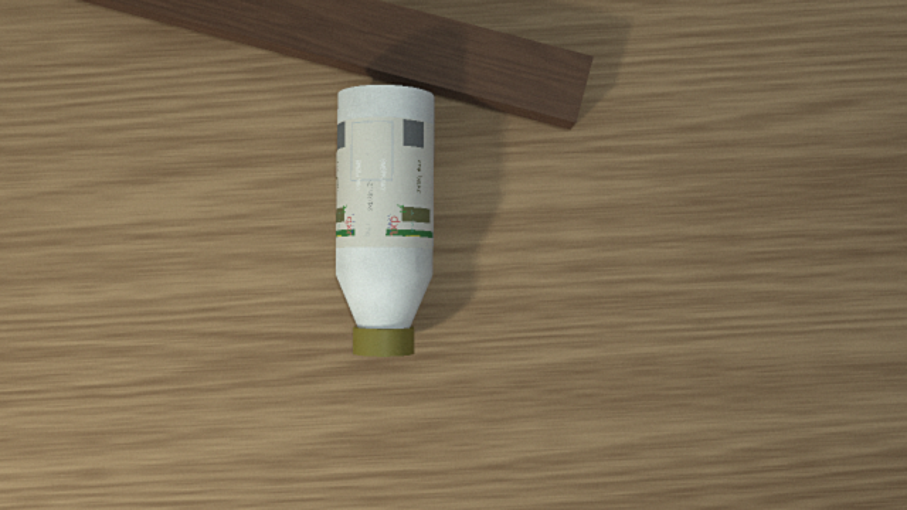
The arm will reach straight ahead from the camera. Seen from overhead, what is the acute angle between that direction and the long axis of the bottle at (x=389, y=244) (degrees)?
3

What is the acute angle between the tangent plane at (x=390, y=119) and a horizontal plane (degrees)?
10

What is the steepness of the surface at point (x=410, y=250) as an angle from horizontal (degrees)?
36

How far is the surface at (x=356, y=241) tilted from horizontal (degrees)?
30

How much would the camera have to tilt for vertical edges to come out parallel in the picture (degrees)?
88

